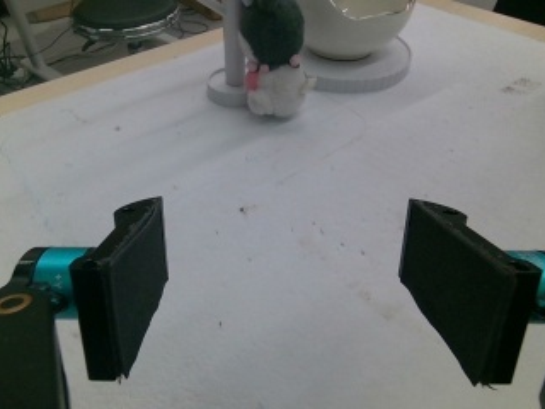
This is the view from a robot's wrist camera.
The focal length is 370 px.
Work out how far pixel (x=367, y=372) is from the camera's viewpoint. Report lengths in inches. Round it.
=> 8 inches.
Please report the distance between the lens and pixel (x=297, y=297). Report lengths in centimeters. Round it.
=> 22 centimeters.
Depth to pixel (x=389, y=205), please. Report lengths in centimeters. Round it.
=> 28 centimeters.
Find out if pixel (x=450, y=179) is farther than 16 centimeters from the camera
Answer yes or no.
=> Yes.
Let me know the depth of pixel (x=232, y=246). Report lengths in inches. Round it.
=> 10 inches.
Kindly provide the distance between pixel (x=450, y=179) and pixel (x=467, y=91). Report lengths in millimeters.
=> 157 millimeters.
